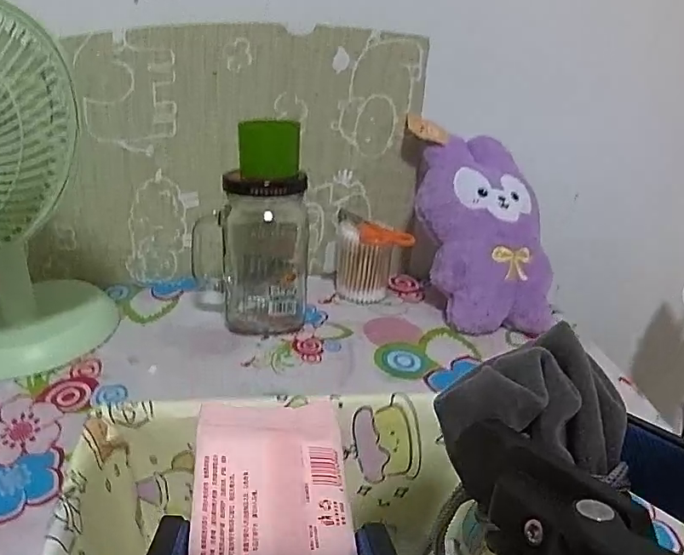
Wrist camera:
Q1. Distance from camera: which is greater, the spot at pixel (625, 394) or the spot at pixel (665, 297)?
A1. Depth comparison of the spot at pixel (625, 394) and the spot at pixel (665, 297): the farther is the spot at pixel (665, 297).

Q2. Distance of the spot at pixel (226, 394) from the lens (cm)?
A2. The spot at pixel (226, 394) lies at roughly 38.6cm from the camera.

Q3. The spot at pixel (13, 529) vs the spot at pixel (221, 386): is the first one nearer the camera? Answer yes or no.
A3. yes

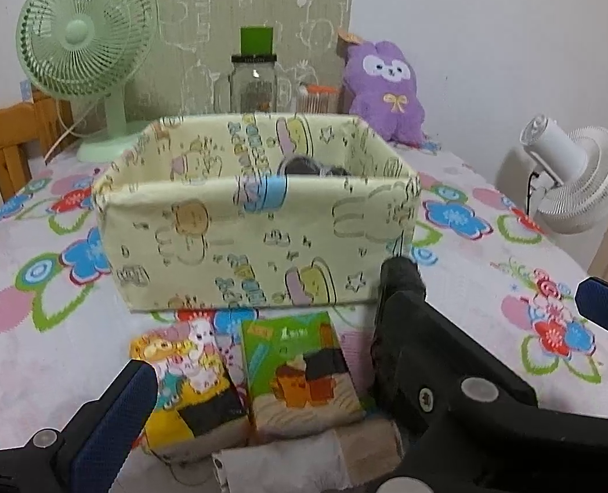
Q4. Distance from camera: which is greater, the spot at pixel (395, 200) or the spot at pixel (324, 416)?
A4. Depth comparison of the spot at pixel (395, 200) and the spot at pixel (324, 416): the farther is the spot at pixel (395, 200).

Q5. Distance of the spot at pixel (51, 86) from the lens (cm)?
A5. The spot at pixel (51, 86) lies at roughly 38.0cm from the camera.

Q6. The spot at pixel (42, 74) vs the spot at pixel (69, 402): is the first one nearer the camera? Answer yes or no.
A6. no

